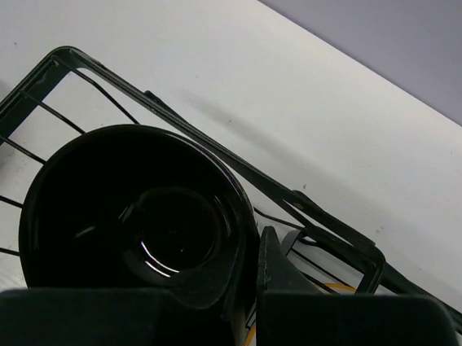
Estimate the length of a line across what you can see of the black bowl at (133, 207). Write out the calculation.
Real size ≈ 9.9 cm
Opposite edges: (24, 206), (250, 206)
Size in the image = 250 - 24 = 226 px
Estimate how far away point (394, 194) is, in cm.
30.8
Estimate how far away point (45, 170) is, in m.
0.136
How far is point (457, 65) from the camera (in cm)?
27.2
